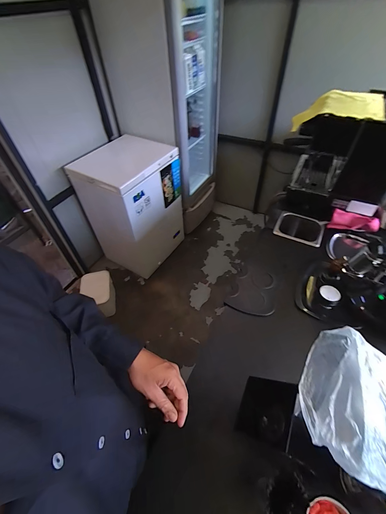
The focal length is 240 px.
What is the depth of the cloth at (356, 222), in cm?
93.2
